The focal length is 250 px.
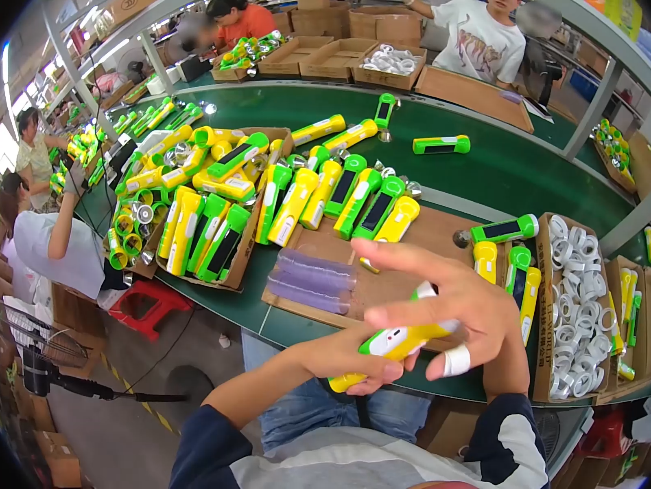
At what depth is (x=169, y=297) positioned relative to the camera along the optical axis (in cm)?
108.0

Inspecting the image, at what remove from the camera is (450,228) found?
0.494m

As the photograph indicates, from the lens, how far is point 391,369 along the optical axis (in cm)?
19.8

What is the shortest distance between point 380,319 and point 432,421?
3.055 feet

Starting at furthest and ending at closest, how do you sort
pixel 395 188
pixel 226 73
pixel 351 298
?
pixel 226 73
pixel 395 188
pixel 351 298

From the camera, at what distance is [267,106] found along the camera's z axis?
1483 mm

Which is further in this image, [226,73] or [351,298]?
[226,73]

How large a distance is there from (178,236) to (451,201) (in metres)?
0.581

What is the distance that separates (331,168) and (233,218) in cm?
24.4

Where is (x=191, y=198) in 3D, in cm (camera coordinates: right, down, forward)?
(-26.7, -8.9, 44.1)

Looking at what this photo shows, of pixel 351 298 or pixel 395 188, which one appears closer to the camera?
pixel 351 298

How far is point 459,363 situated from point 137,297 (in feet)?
5.511

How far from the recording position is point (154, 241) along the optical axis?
1.628 ft

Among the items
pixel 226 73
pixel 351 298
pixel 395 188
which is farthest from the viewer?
pixel 226 73

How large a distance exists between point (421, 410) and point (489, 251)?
15.15 inches

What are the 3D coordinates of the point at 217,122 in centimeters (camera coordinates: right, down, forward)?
(-59.1, -65.2, 115.3)

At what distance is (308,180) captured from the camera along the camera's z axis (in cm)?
50.6

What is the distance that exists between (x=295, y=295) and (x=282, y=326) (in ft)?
0.383

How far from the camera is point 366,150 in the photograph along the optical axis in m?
0.660

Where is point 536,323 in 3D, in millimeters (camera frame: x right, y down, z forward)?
(452, 172, 380)

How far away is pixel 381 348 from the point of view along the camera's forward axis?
0.704 ft

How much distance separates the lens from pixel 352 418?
0.450 m
